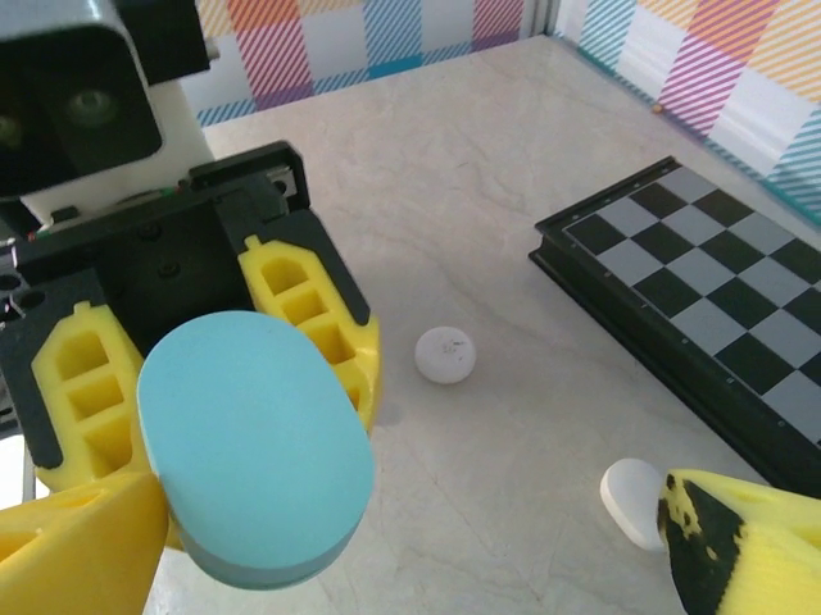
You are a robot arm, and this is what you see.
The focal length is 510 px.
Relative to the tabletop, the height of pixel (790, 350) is four centimetres.
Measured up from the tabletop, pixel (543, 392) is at zero centimetres.
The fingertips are twenty-seven centimetres off the tabletop.
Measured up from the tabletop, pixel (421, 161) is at zero centimetres.
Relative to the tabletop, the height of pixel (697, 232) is four centimetres.
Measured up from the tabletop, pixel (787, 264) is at four centimetres.
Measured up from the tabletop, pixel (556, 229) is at four centimetres.
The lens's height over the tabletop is thirty-six centimetres.
